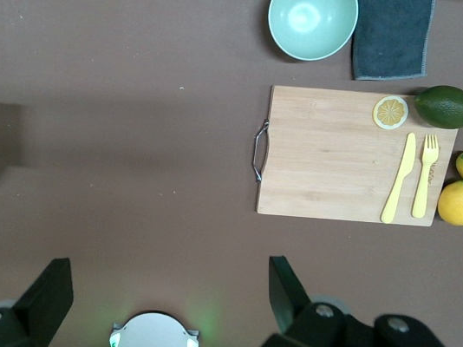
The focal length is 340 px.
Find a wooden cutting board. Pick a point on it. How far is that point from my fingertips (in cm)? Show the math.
Where the fingertips would meet: at (171, 262), depth ≈ 16.4 cm
Wooden cutting board: at (333, 162), depth ≈ 59.6 cm
Forward = object depth − fingertip depth = 59.6 − 16.4 = 43.2 cm
Right of the fingertips ≈ 26.0 cm
Down from the fingertips ≈ -2.0 cm
Total distance = √(forward² + right² + down²) = √(43.2² + 26.0² + (-2.0)²) = 50.5 cm
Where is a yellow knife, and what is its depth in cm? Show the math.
Position in the image: (408, 160)
Edge pixels: (386, 223), (415, 137)
Apparent size = √((415 − 386)² + (223 − 137)²) = 91 px
Physical size ≈ 16.7 cm
Depth = focal length × physical size / apparent size = 340 × 16.7 / 91 = 62.4 cm
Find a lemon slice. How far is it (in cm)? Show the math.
Position in the image: (391, 112)
Edge pixels: (373, 112), (407, 112)
Apparent size = 407 − 373 = 34 px
Physical size ≈ 5.9 cm
Depth = focal length × physical size / apparent size = 340 × 5.9 / 34 = 59.0 cm
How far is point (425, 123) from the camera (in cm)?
57.4
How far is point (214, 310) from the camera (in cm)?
68.9
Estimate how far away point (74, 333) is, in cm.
71.3
